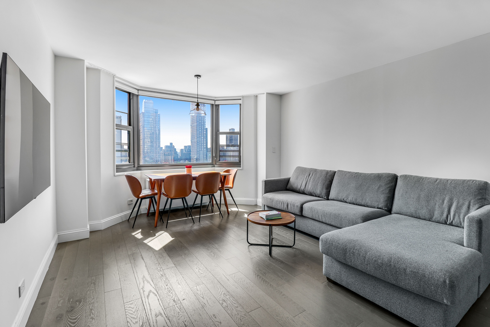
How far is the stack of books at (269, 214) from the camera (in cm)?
291.0
